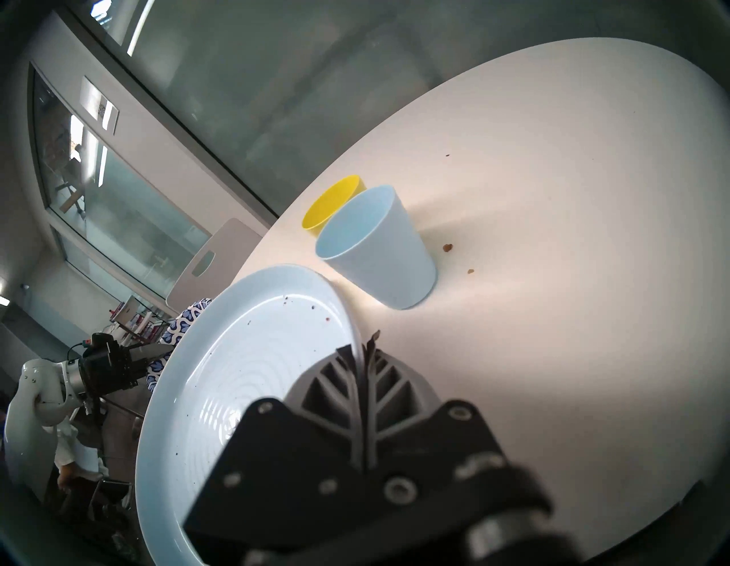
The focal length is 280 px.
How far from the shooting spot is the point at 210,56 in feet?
2.546

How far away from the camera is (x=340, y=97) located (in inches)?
31.76

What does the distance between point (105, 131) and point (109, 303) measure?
181.97 inches

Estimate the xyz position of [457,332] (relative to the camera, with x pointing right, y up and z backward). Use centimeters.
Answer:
(6.7, -3.9, -18.9)

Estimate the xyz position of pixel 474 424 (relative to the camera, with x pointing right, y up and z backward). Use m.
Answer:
(0.030, -0.039, -0.069)

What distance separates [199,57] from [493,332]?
3.839 feet

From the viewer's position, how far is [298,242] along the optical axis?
52.8cm

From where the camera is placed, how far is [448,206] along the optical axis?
289 mm

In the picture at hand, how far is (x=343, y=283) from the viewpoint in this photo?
12.84 inches

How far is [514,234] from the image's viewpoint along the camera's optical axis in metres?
0.209

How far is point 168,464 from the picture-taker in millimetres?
183

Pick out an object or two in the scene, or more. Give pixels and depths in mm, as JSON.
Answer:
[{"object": "light-blue cup", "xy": [379, 252], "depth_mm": 185}, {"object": "light-blue plate", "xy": [244, 375], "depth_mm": 205}]

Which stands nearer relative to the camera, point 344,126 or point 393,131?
point 393,131

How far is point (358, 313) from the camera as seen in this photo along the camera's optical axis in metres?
0.272

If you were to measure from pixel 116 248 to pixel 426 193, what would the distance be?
3814mm

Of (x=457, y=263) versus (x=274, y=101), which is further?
(x=274, y=101)

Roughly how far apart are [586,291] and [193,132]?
1.384 metres

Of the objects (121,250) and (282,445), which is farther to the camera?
(121,250)
